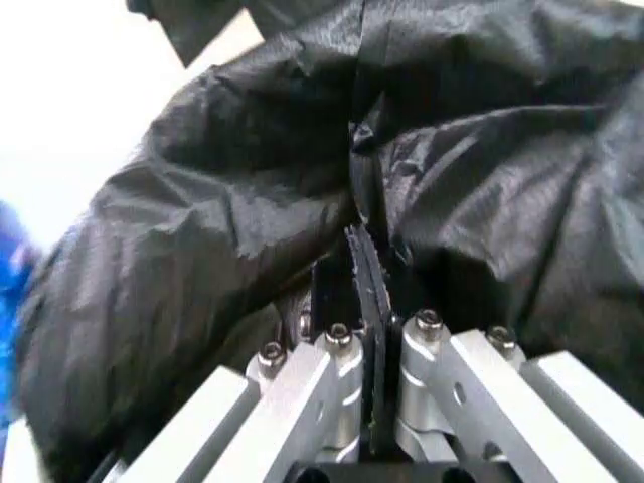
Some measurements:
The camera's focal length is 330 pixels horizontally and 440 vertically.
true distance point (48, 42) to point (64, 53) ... 16 millimetres
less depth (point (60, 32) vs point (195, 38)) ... Point (195, 38)
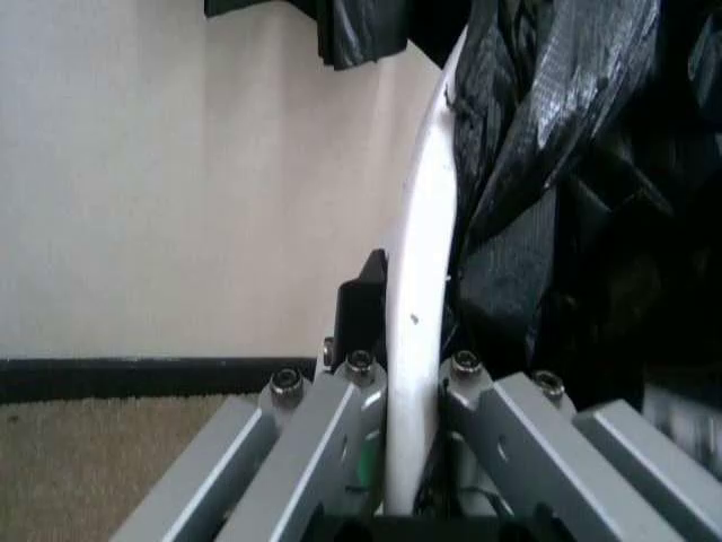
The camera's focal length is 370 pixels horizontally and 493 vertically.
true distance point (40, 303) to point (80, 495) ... 161 millimetres
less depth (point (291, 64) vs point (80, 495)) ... Point (291, 64)
